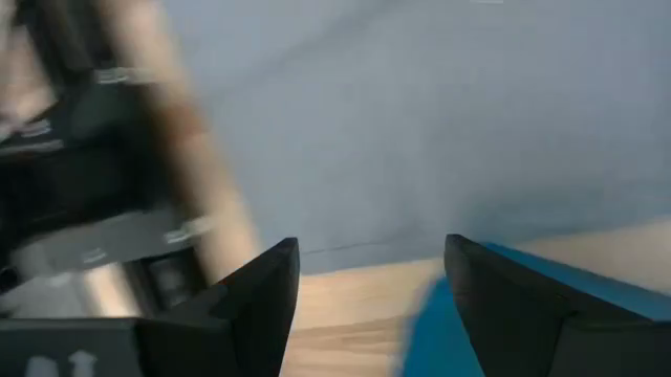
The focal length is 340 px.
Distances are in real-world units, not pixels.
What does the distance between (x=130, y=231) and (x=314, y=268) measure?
0.460ft

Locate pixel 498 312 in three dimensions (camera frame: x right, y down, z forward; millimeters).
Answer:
(36, 27, 76)

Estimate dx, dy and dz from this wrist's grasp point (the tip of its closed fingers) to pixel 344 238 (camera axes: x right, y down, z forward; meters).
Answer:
(-0.007, 0.008, 0.089)

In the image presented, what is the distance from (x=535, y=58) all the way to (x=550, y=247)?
0.274ft

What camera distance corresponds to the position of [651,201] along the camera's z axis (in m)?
0.134

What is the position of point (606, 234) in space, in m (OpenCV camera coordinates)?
(0.114, 0.018, 0.143)

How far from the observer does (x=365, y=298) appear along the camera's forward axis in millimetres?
205

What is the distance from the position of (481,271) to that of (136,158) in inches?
8.54

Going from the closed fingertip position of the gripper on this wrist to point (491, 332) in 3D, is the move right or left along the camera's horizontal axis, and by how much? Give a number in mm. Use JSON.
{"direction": "right", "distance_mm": 26}

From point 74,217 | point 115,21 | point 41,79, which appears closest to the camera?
point 74,217

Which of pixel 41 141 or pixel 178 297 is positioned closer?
pixel 41 141

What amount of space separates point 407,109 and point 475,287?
0.100 meters

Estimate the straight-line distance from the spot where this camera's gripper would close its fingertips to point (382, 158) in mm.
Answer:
76

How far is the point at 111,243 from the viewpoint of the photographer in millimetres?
258

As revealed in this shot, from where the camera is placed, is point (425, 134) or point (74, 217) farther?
point (74, 217)

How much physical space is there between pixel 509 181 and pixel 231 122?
15.8 centimetres

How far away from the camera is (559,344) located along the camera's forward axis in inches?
2.28

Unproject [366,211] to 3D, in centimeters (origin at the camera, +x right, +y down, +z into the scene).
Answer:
(1.5, 1.0, 18.8)

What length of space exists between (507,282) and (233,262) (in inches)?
8.16

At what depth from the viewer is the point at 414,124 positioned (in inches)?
6.43

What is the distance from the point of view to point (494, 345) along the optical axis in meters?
0.078

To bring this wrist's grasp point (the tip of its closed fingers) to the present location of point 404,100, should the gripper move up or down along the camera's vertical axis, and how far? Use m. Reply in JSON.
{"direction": "up", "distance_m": 0.063}

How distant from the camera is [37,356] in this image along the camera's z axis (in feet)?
0.119

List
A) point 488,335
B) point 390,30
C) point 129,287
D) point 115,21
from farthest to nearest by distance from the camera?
1. point 129,287
2. point 115,21
3. point 390,30
4. point 488,335

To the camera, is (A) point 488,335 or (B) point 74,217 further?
(B) point 74,217

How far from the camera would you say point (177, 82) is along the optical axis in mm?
218

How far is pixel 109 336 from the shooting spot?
35 millimetres
